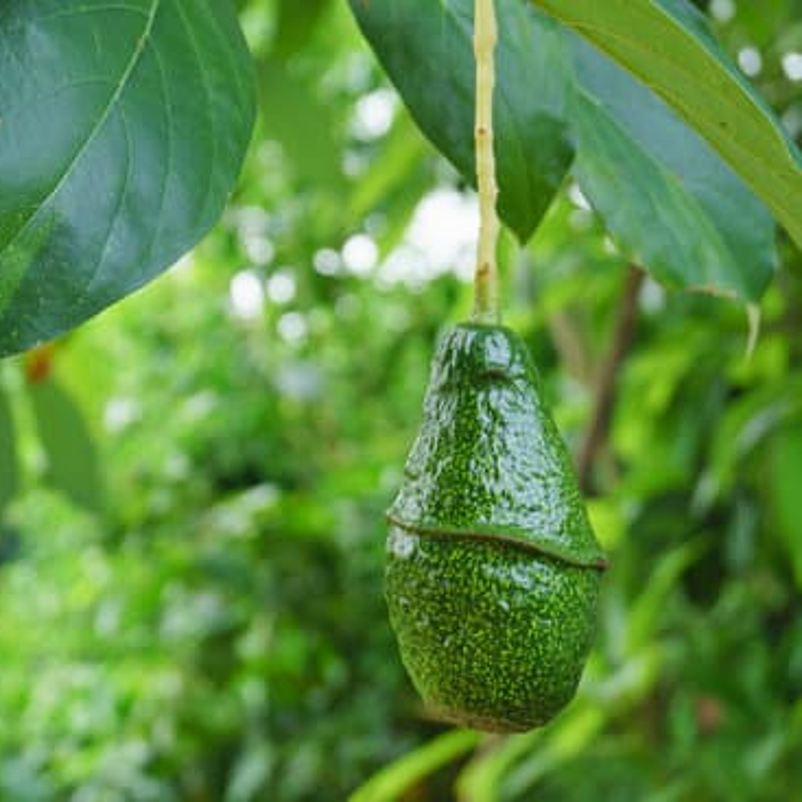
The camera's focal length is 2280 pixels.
- the green avocado near [490, 543] real width (centimeters): 5.9
- the green avocado near [490, 543] depth from viewpoint (centimeters): 65.1
